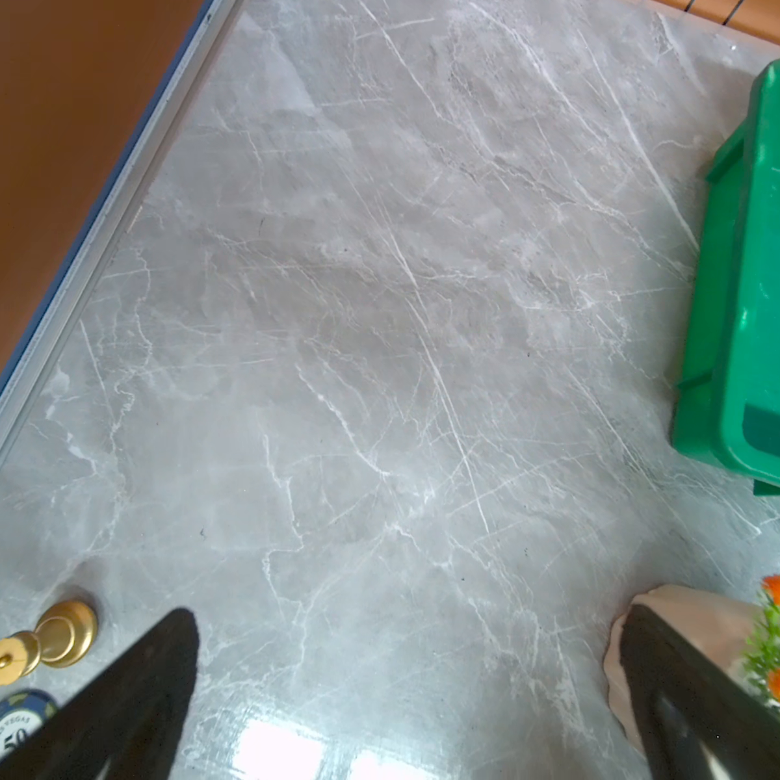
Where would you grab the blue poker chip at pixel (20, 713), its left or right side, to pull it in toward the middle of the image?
right
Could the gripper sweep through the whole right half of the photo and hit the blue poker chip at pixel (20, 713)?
no
